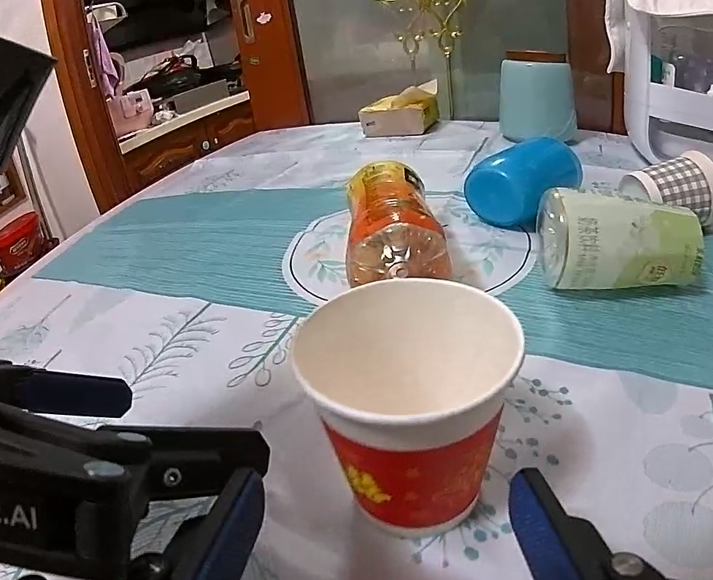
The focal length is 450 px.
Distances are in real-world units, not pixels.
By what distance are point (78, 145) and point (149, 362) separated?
132.2 cm

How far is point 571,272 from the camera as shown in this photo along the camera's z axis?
244mm

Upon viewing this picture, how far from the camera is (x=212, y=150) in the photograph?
5.778 feet

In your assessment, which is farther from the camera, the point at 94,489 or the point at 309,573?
the point at 309,573

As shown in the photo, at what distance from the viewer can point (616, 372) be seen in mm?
204

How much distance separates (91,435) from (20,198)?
1816 millimetres

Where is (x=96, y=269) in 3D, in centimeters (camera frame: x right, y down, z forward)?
(-29.3, -3.2, 44.5)

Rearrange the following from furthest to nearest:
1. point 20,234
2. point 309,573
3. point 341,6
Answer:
point 20,234
point 341,6
point 309,573

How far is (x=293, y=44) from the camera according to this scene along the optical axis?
82.0 centimetres

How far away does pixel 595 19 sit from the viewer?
0.594m

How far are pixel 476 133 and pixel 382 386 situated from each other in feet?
1.976

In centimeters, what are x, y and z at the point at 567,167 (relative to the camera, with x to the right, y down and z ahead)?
(18.1, -11.3, 35.2)

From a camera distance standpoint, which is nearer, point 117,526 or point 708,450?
point 117,526

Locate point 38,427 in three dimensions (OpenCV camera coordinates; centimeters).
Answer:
(-7.1, 2.7, 7.7)

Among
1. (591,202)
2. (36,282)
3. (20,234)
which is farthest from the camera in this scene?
(20,234)

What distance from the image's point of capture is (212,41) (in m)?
2.238

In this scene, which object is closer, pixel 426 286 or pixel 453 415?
pixel 453 415

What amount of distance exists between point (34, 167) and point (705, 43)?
6.358 feet

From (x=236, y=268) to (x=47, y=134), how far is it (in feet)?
4.972

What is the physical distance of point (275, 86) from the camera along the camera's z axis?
897 mm

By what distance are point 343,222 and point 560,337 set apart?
235 millimetres

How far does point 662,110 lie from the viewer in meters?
0.415

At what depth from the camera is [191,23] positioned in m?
2.064
